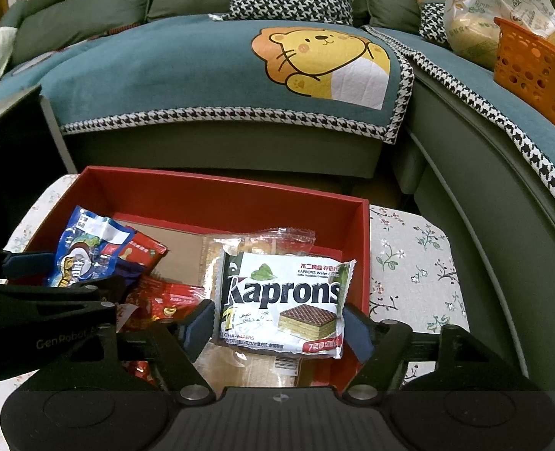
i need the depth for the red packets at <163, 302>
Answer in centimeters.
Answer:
19.3 cm.
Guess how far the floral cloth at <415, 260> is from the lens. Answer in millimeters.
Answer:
265 mm.
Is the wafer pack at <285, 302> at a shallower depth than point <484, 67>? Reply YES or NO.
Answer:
YES.
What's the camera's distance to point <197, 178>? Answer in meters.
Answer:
0.232 m.
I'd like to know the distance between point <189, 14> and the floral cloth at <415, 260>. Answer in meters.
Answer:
0.999 m.
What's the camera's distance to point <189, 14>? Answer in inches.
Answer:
29.1 in.
